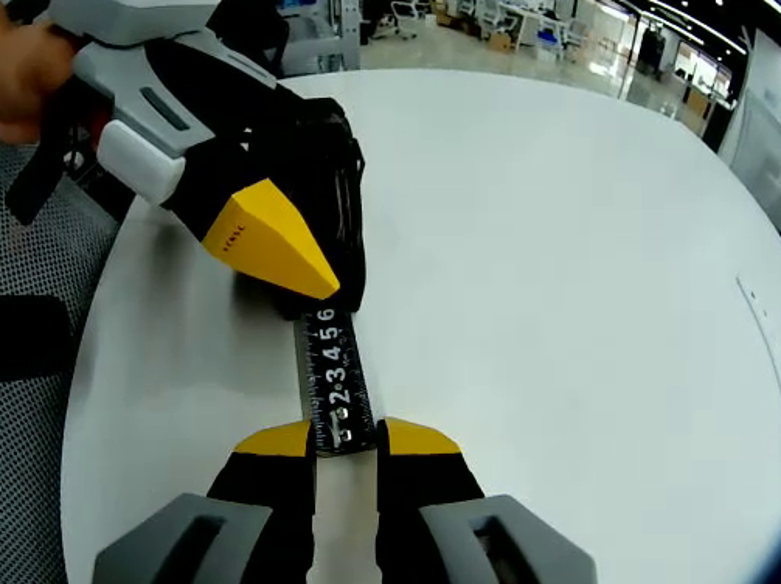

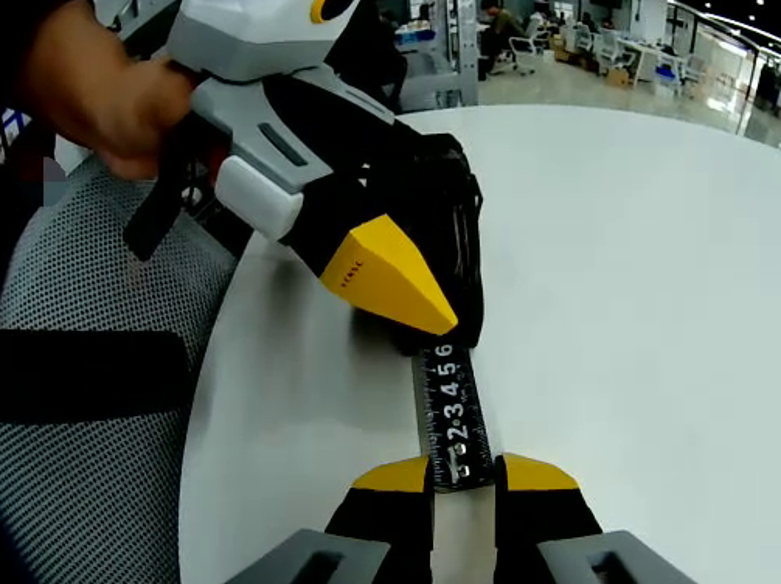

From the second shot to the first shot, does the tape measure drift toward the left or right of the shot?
left
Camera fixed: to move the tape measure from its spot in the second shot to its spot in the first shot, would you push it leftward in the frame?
yes
